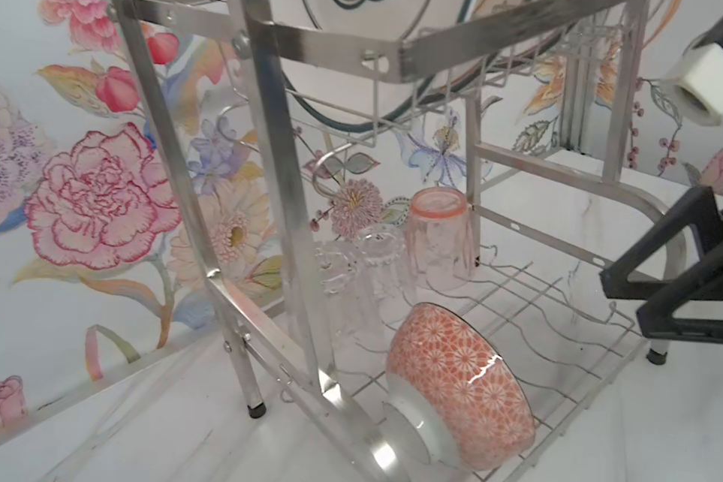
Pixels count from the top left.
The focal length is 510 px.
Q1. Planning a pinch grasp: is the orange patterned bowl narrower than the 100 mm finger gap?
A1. yes

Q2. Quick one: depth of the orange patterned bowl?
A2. 303 mm

